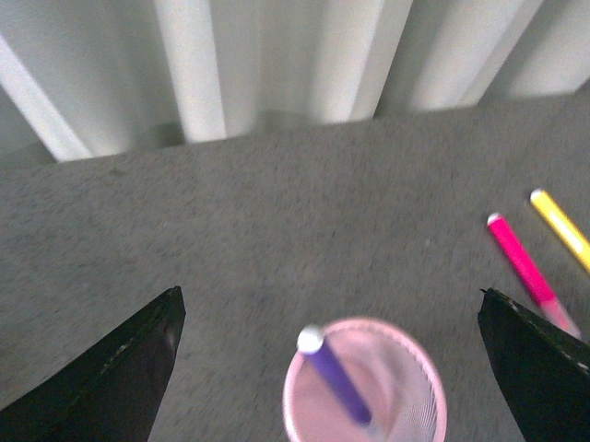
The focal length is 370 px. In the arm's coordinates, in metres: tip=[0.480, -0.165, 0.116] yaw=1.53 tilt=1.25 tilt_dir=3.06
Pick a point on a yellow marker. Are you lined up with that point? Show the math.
Yellow marker: pixel (544, 203)
Spot straight below the gripper: (278, 421)
Error right in the picture ≈ 0.303 m
Error up in the picture ≈ 0.249 m
Picture right, in the arm's axes = (cos(yaw), sin(yaw)) = (cos(1.53), sin(1.53)) = (0.041, 0.999)
Picture up, in the arm's axes = (-sin(yaw), cos(yaw)) = (-0.999, 0.041)
Move = error right × picture right + error up × picture up = 0.303 × (0.041, 0.999) + 0.249 × (-0.999, 0.041) = (-0.236, 0.313) m
Goal = tip + move = (0.480, -0.165) + (-0.236, 0.313) = (0.244, 0.148) m
Length of the move = √((-0.236)² + 0.313²) = 0.392 m
Lined up (within 0.02 m)? 0.392 ≥ 0.02, so no
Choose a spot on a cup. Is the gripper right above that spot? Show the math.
Cup: pixel (363, 354)
Spot straight below the gripper: (278, 421)
Error right in the picture ≈ 0.053 m
Error up in the picture ≈ 0.041 m
Picture right, in the arm's axes = (cos(yaw), sin(yaw)) = (cos(1.53), sin(1.53)) = (0.041, 0.999)
Picture up, in the arm's axes = (-sin(yaw), cos(yaw)) = (-0.999, 0.041)
Move = error right × picture right + error up × picture up = 0.053 × (0.041, 0.999) + 0.041 × (-0.999, 0.041) = (-0.039, 0.055) m
Goal = tip + move = (0.480, -0.165) + (-0.039, 0.055) = (0.441, -0.110) m
Length of the move = √((-0.039)² + 0.055²) = 0.067 m
Lined up (within 0.02 m)? 0.067 ≥ 0.02, so no
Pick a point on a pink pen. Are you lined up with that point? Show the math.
Pink pen: pixel (514, 252)
Spot straight below the gripper: (278, 421)
Error right in the picture ≈ 0.243 m
Error up in the picture ≈ 0.178 m
Picture right, in the arm's axes = (cos(yaw), sin(yaw)) = (cos(1.53), sin(1.53)) = (0.041, 0.999)
Picture up, in the arm's axes = (-sin(yaw), cos(yaw)) = (-0.999, 0.041)
Move = error right × picture right + error up × picture up = 0.243 × (0.041, 0.999) + 0.178 × (-0.999, 0.041) = (-0.168, 0.250) m
Goal = tip + move = (0.480, -0.165) + (-0.168, 0.250) = (0.312, 0.085) m
Length of the move = √((-0.168)² + 0.250²) = 0.301 m
Lined up (within 0.02 m)? 0.301 ≥ 0.02, so no
